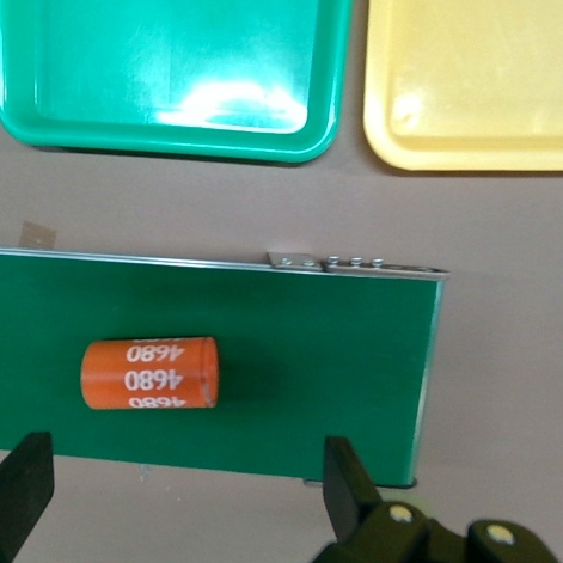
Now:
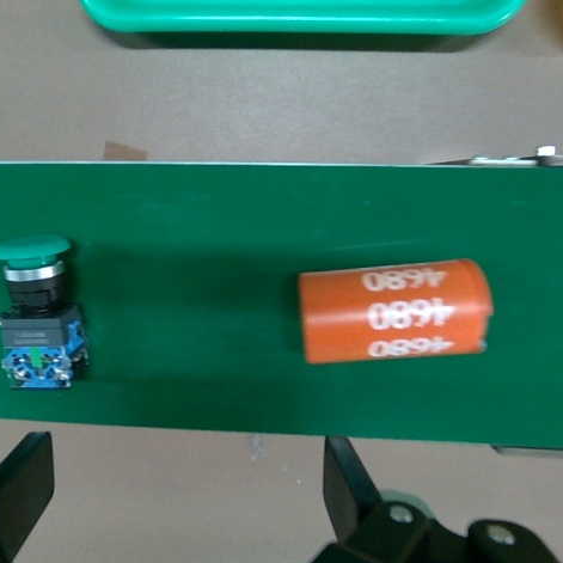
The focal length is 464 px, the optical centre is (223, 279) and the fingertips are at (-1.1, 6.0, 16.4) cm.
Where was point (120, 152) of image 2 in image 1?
[34, 230]
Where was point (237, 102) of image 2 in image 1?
[128, 197]
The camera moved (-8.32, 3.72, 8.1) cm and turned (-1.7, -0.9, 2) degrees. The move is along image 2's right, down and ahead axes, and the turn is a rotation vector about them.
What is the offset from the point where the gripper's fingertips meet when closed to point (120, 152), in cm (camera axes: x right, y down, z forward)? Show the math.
In image 1: (34, 230)
Lens distortion: small
With the camera's turn undone = (34, 230) rotated by (1.7, 0.9, -2) degrees = (40, 223)
Parallax in x = 40 - 120 = -80 px
Pixels from centre = 40 - 223 = -183 px
Depth = (focal length * move right - pixels from centre * move ahead) / parallax = (464 * (-8.32) - (-183) * 8.1) / (-80) = (-3860.48 - (-1482.3)) / (-80) = -2378.18 / (-80) = 29.7 cm
Right of the camera = (x - centre x) * depth / focal length = (120 - 223) * 29.7 / 464 = -6.6 cm
Down from the camera = (y - centre y) * depth / focal length = (152 - 279) * 29.7 / 464 = -8.1 cm
Offset = (right, down, depth) - fingertips = (-6.6, -8.1, 29.7) - (-1.1, 6.0, 16.4) = (-5.5, -14.1, 13.3) cm
Would closing now pinch that exact spot? no
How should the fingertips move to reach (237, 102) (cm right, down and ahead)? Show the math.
In image 1: (128, 197)
Lens distortion: small
With the camera's turn undone = (128, 197) rotated by (1.7, 0.9, -2) degrees = (132, 186)
Parallax in x = 132 - 237 = -105 px
Pixels from centre = 132 - 223 = -91 px
Depth = (focal length * move right - pixels from centre * move ahead) / parallax = (464 * (-8.32) - (-91) * 8.1) / (-105) = (-3860.48 - (-737.1)) / (-105) = -3123.38 / (-105) = 29.7 cm
Right of the camera = (x - centre x) * depth / focal length = (237 - 223) * 29.7 / 464 = 0.9 cm
Down from the camera = (y - centre y) * depth / focal length = (102 - 279) * 29.7 / 464 = -11.3 cm
Offset = (right, down, depth) - fingertips = (0.9, -11.3, 29.7) - (-1.1, 6.0, 16.4) = (2.0, -17.3, 13.3) cm
Would closing now pinch that exact spot? no
